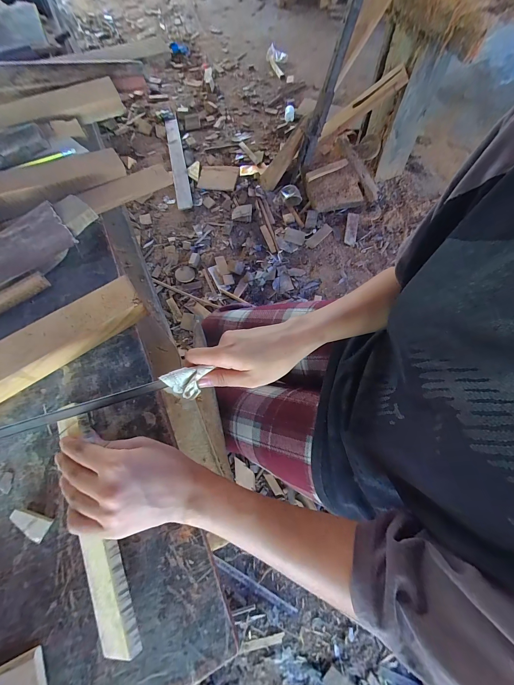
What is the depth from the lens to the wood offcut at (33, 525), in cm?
25.9
